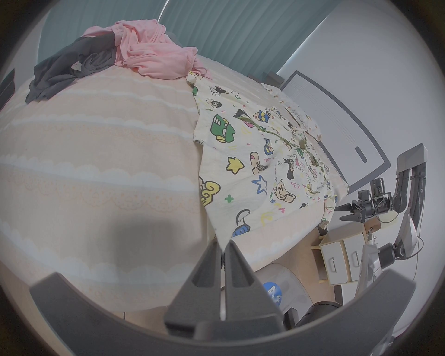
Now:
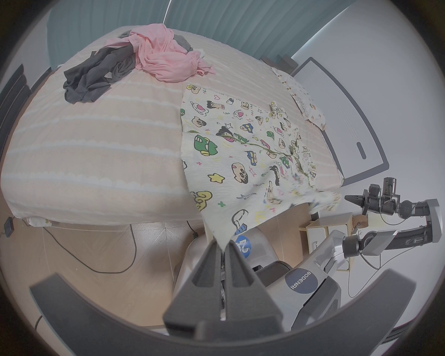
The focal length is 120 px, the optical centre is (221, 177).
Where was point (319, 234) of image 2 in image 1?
[335, 250]
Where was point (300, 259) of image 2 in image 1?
[316, 277]
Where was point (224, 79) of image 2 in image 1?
[223, 85]
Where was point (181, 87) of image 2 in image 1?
[172, 84]
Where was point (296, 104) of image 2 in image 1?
[291, 116]
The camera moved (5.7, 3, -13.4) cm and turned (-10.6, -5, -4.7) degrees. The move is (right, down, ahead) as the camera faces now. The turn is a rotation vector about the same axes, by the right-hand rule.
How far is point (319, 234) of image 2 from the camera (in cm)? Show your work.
Match in image 1: (335, 250)
Lens distortion: too large to triangulate
Depth ~ 73.4 cm
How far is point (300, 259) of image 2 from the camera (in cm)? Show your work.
Match in image 1: (316, 277)
Lens distortion: too large to triangulate
Depth ~ 85.2 cm
